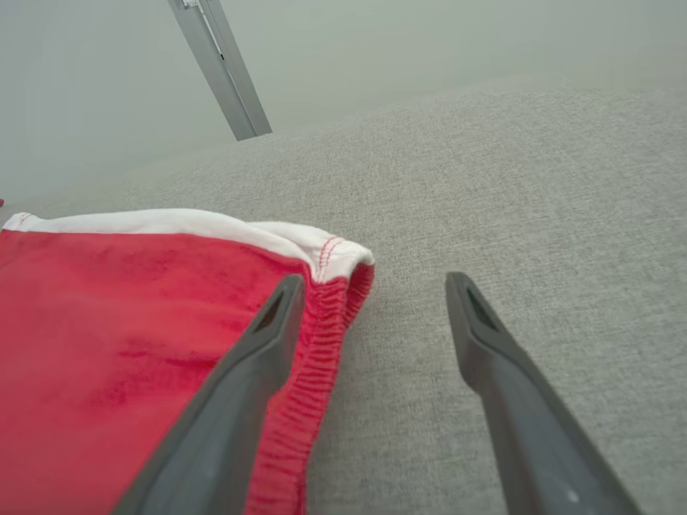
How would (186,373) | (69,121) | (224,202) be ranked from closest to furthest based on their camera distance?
(186,373) → (224,202) → (69,121)

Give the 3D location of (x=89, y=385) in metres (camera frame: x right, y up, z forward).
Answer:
(-0.102, -0.051, 0.146)

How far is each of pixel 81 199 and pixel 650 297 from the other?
0.434m

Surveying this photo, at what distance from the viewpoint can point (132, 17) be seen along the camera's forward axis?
55.9cm

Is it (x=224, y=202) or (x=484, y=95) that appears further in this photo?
(x=484, y=95)

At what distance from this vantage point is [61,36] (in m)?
0.577

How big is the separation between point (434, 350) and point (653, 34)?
744mm

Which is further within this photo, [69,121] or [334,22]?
[69,121]

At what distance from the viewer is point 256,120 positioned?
0.669 meters

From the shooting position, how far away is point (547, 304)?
0.459 ft

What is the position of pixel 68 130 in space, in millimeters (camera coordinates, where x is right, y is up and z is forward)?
(-524, 242, 687)

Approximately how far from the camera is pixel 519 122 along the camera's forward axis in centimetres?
24.6

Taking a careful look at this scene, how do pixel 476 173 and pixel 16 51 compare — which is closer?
pixel 476 173

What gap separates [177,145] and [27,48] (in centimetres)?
27.0

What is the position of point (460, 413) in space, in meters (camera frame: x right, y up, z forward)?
(0.040, -0.054, 0.122)

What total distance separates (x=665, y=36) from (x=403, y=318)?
2.463 feet

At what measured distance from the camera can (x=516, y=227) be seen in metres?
0.172

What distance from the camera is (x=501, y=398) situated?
7.3 cm

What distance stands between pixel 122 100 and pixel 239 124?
20.7 centimetres

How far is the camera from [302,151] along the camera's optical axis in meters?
0.298

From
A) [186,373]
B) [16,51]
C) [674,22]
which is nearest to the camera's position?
[186,373]

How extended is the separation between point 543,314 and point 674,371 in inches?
1.73

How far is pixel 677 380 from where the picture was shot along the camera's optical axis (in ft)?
0.360
